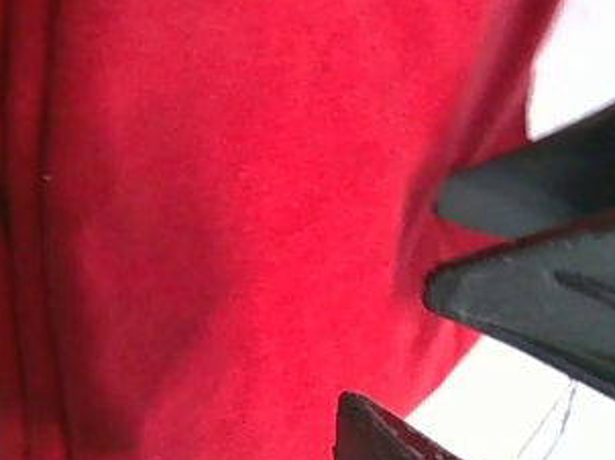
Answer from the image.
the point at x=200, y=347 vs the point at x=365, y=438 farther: point at x=200, y=347
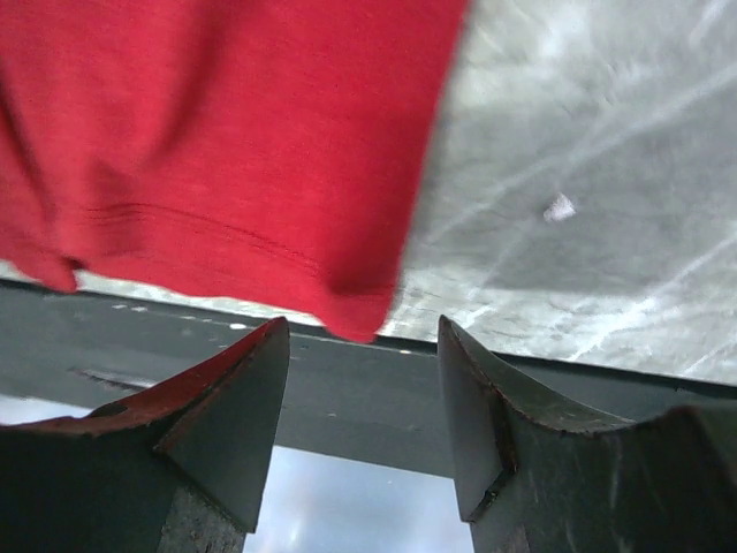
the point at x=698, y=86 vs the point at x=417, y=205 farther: point at x=417, y=205
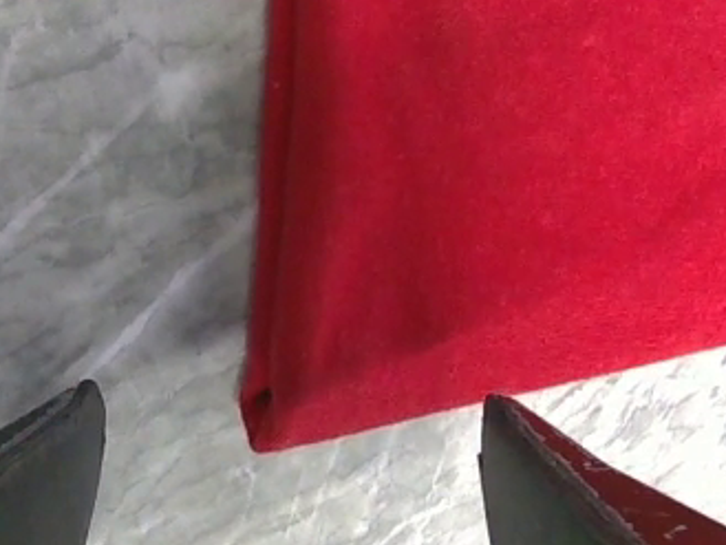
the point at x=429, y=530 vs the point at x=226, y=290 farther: point at x=429, y=530
